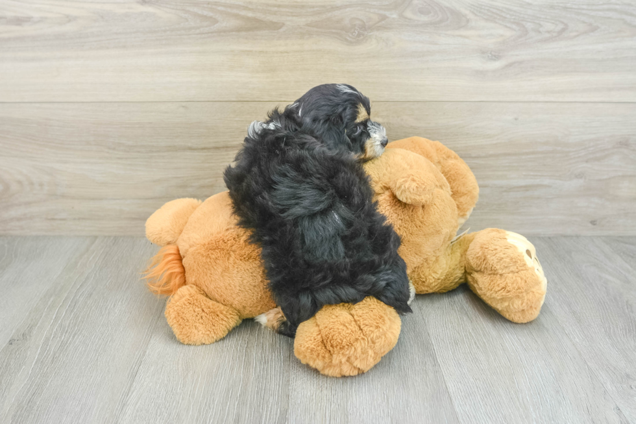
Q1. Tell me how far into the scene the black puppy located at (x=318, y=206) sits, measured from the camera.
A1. 0.672 meters.

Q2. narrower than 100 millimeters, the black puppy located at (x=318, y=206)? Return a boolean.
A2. False

